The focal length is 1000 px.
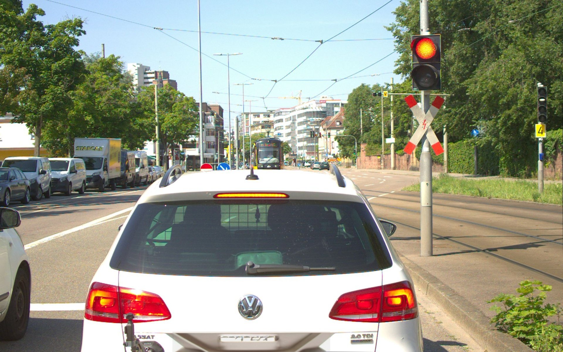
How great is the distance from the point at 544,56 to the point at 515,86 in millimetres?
2154

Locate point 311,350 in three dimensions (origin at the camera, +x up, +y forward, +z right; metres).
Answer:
(-0.77, 4.40, 0.14)

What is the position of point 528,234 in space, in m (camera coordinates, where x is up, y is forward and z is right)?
(-1.08, 17.74, 4.40)

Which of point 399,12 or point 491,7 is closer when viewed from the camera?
point 491,7

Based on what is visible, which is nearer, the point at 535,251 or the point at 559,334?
the point at 559,334

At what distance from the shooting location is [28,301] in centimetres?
848

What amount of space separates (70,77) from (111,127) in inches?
704

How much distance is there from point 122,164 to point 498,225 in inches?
1681

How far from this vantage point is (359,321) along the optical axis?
4.49 m

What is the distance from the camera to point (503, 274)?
11798 millimetres

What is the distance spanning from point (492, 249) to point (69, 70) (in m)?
43.8

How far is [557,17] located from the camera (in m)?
49.6

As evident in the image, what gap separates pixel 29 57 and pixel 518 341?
49346 mm

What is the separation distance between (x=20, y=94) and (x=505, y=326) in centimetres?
4100

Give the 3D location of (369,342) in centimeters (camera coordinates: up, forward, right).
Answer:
(-75, 446, 40)

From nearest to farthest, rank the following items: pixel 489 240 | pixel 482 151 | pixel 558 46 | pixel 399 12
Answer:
pixel 489 240 < pixel 558 46 < pixel 399 12 < pixel 482 151

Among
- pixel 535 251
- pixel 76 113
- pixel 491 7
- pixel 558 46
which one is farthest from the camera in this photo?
pixel 76 113

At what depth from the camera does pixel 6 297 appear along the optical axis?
773 centimetres

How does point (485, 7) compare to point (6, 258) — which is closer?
point (6, 258)

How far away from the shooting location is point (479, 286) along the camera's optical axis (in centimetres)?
1070

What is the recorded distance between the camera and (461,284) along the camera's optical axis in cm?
1083

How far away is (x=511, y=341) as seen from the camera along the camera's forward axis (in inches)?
300

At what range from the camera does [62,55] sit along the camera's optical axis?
56.7 meters
